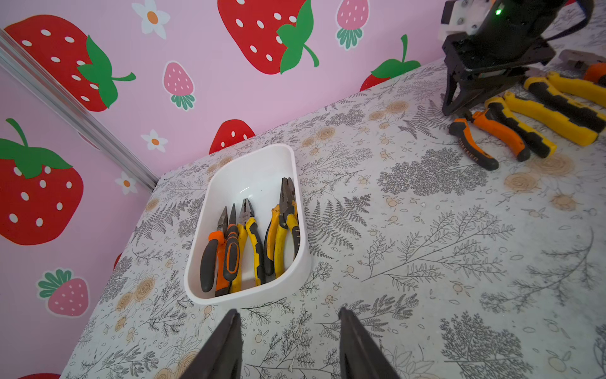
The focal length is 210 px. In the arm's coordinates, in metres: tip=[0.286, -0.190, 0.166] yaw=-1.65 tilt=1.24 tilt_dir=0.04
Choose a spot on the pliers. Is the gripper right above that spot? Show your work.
Pliers: pixel (215, 246)
Spot straight below the gripper: (351, 365)
Error right in the picture ≈ -0.149 m
Error up in the picture ≈ 0.119 m
Picture right, in the arm's axes = (cos(yaw), sin(yaw)) = (cos(-1.65), sin(-1.65)) = (-0.079, -0.997)
Picture up, in the arm's axes = (-sin(yaw), cos(yaw)) = (0.997, -0.079)
Move = error right × picture right + error up × picture up = -0.149 × (-0.079, -0.997) + 0.119 × (0.997, -0.079) = (0.130, 0.139) m
New position = tip + move = (0.286, -0.190) + (0.130, 0.139) = (0.416, -0.051) m
Length of the move = √(0.130² + 0.139²) = 0.190 m
Lined up (within 0.02 m)? 0.190 ≥ 0.02, so no
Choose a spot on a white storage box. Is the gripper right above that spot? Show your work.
White storage box: pixel (251, 177)
Spot straight below the gripper: (351, 365)
Error right in the picture ≈ -0.137 m
Error up in the picture ≈ 0.273 m
Picture right, in the arm's axes = (cos(yaw), sin(yaw)) = (cos(-1.65), sin(-1.65)) = (-0.079, -0.997)
Picture up, in the arm's axes = (-sin(yaw), cos(yaw)) = (0.997, -0.079)
Move = error right × picture right + error up × picture up = -0.137 × (-0.079, -0.997) + 0.273 × (0.997, -0.079) = (0.283, 0.115) m
New position = tip + move = (0.286, -0.190) + (0.283, 0.115) = (0.569, -0.075) m
Length of the move = √(0.283² + 0.115²) = 0.305 m
Lined up (within 0.02 m)? 0.305 ≥ 0.02, so no
